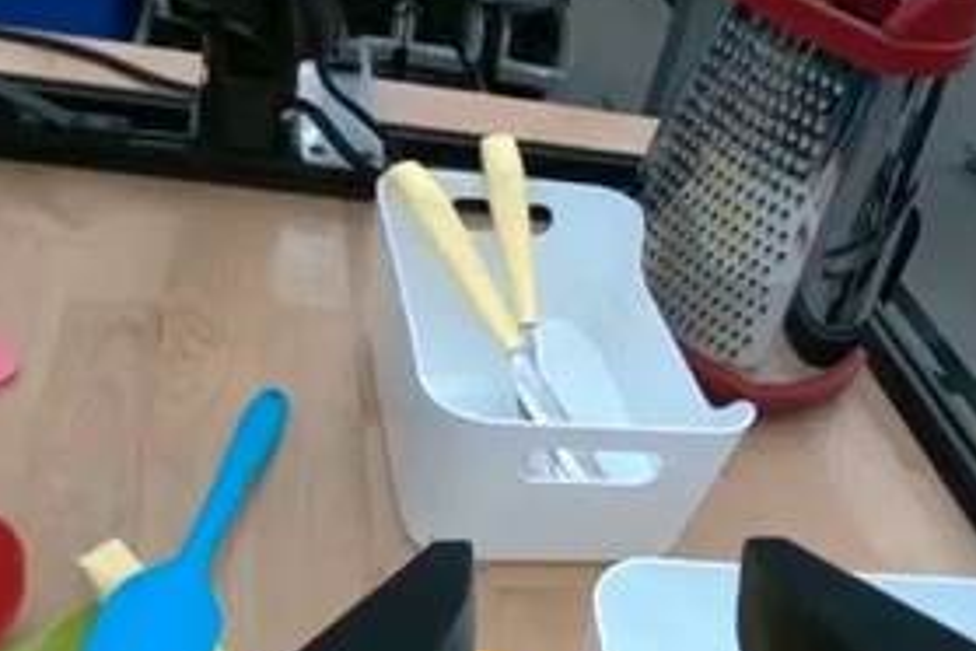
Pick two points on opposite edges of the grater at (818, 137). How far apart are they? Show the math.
Actual size ≈ 12.1 cm
Edges: (683, 86), (912, 172)
Apparent size = sqrt((912 - 683)^2 + (172 - 86)^2) = 245 px
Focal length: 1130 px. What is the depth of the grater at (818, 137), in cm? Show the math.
Depth = focal length * actual size / apparent size = 1130 * 12.1 / 245 = 55.8 cm
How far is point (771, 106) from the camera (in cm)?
53.9
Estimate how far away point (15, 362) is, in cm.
50.5
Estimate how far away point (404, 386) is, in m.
0.46
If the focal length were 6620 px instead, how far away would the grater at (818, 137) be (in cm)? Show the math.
Depth = focal length * actual size / apparent size = 6620 * 12.1 / 245 = 326.9 cm
